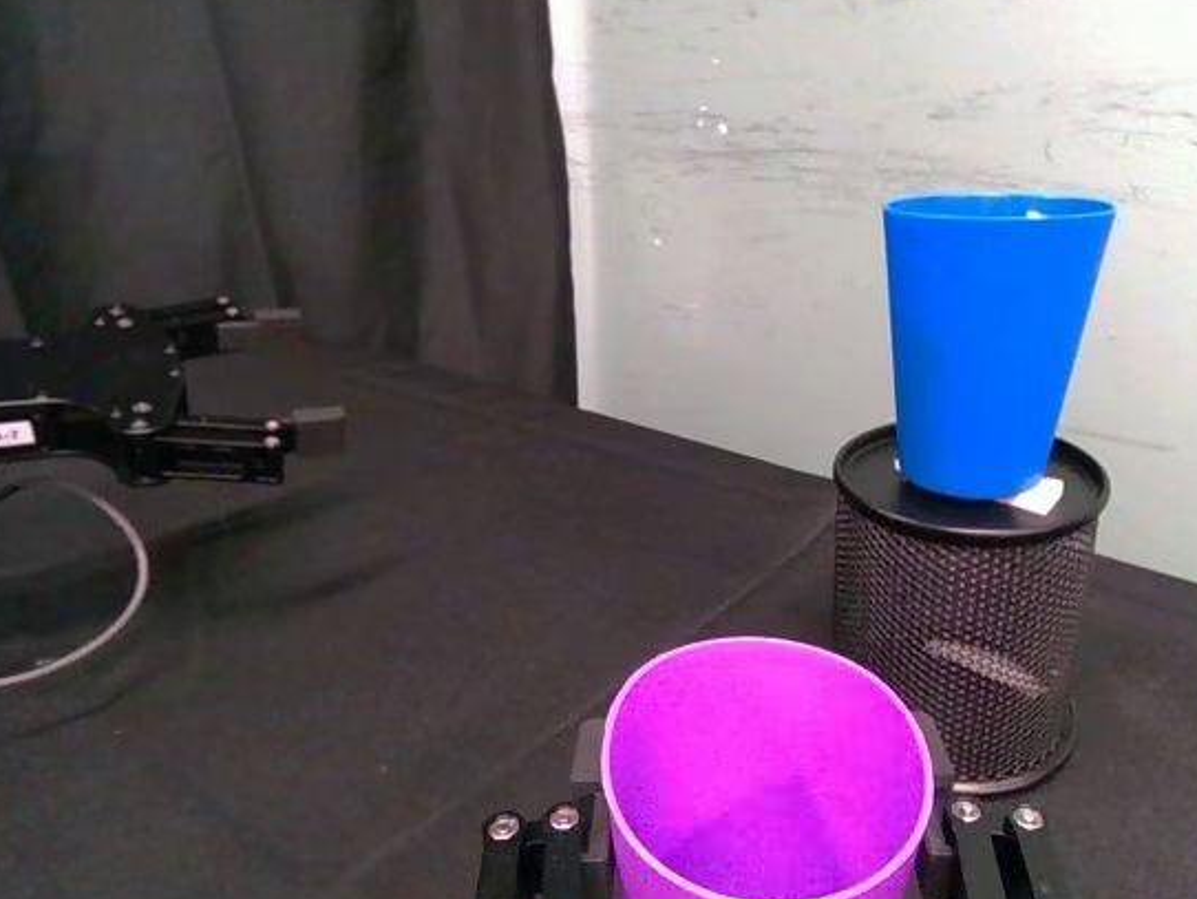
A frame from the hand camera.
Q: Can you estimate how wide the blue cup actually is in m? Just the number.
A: 0.051
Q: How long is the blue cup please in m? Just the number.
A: 0.096
